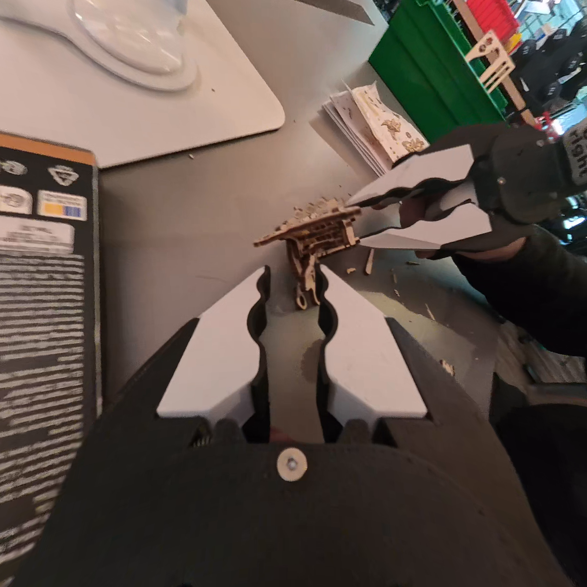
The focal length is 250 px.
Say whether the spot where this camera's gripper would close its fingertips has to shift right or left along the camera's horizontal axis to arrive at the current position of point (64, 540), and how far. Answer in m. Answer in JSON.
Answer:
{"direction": "left", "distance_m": 0.040}

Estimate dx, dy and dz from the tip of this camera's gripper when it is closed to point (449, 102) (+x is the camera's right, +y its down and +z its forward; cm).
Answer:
(27.5, -32.0, 28.1)

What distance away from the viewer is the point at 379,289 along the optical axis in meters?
0.250

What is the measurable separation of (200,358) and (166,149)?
15.8 centimetres

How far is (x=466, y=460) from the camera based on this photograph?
53mm

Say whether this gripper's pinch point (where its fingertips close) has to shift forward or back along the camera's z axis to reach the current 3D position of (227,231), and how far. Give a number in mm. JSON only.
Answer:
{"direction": "forward", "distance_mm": 24}

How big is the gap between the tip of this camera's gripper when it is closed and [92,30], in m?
0.196

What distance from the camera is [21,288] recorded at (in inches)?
3.54

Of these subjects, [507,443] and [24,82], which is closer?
[24,82]

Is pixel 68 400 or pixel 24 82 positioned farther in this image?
pixel 24 82

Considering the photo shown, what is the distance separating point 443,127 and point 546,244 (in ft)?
1.054

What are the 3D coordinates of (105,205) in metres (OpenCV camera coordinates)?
(-0.105, -0.049, 0.138)

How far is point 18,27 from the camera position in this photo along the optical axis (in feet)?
0.457

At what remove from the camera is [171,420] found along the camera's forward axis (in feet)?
0.199

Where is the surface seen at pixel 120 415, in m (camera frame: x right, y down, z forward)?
(-0.043, 0.031, 0.062)

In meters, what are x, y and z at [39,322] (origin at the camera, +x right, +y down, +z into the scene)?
(-0.092, 0.010, 0.090)

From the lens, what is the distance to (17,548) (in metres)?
0.071

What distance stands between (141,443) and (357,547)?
1.90 inches

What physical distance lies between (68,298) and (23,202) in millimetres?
44

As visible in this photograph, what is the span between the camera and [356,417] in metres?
0.066

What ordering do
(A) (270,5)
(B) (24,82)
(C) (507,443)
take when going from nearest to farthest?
(B) (24,82) < (C) (507,443) < (A) (270,5)

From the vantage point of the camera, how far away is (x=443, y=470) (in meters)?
0.052

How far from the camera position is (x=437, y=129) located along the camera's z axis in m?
0.470

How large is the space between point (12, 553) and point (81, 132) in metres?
0.184

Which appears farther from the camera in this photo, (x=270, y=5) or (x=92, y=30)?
(x=270, y=5)

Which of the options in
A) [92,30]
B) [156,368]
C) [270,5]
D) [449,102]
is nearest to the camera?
[156,368]

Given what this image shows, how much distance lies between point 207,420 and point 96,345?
2.61 inches
